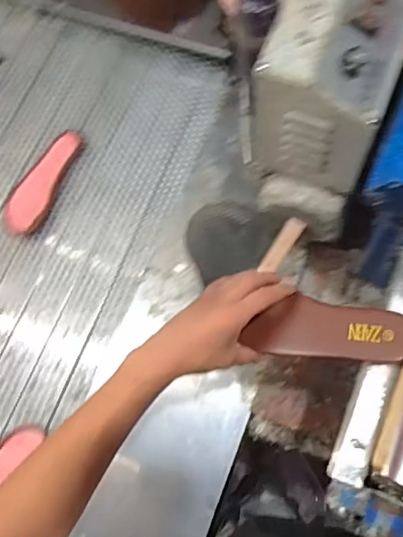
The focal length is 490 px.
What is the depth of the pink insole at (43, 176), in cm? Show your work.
Endpoints: (68, 130), (13, 233)
Physical size ≈ 22.2 cm
Size in pixels = √((68 - 13)² + (233 - 130)²) = 117 px
Distance = focal length · physical size / size in pixels = 490 · 22.2 / 117 = 93.0 cm
